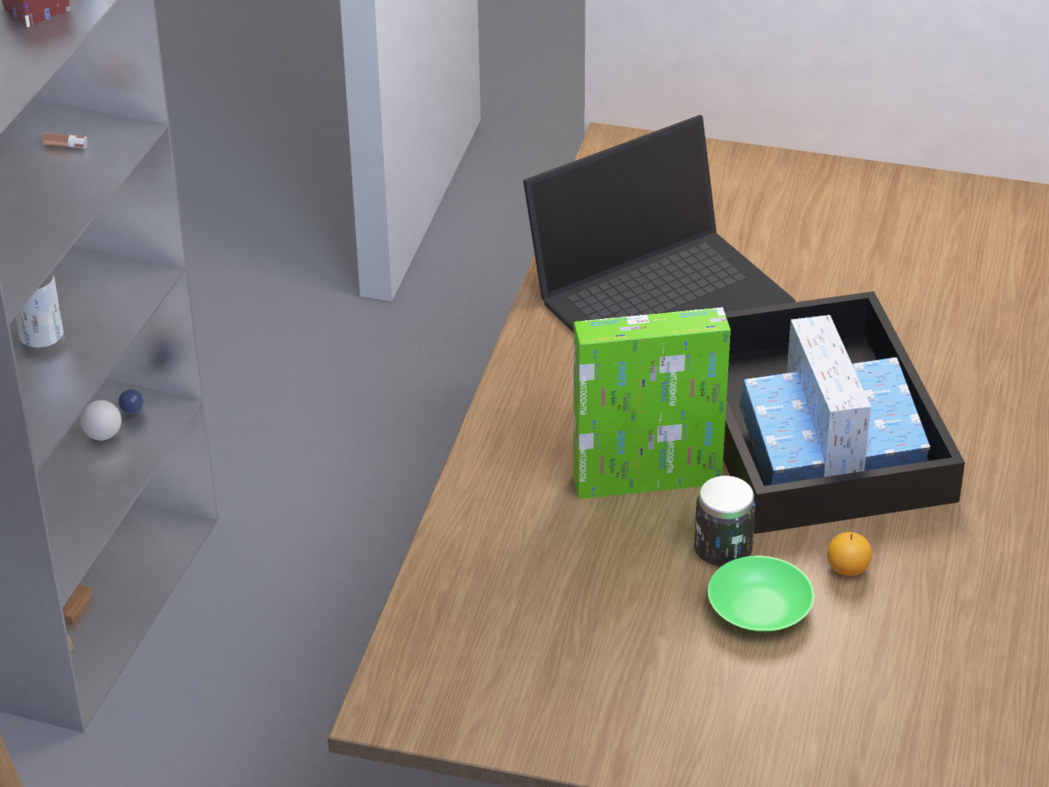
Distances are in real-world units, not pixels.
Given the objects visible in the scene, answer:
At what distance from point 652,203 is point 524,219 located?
4.000 ft

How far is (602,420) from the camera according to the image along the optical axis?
3329 mm

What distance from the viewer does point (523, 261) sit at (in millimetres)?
4891

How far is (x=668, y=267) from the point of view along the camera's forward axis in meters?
3.812

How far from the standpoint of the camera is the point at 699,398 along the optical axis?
332.9 cm

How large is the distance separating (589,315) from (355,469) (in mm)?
843

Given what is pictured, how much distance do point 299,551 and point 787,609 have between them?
1253 mm

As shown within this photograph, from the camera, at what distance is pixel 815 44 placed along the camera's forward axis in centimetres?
394.3

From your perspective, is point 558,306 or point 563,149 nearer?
point 558,306

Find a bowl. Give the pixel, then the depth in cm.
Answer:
(760, 593), 326.6 cm

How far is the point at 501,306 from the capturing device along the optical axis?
15.673ft

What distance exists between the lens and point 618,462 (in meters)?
3.384

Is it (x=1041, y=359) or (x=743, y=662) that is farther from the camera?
(x=1041, y=359)

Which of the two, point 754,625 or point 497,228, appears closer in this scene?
point 754,625

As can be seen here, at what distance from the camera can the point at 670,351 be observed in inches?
128.67

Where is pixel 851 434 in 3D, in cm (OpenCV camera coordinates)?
(45.2, 5.6, 334.7)

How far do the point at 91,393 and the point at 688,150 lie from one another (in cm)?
100.2

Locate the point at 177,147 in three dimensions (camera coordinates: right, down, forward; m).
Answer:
(-0.748, -0.531, 5.216)
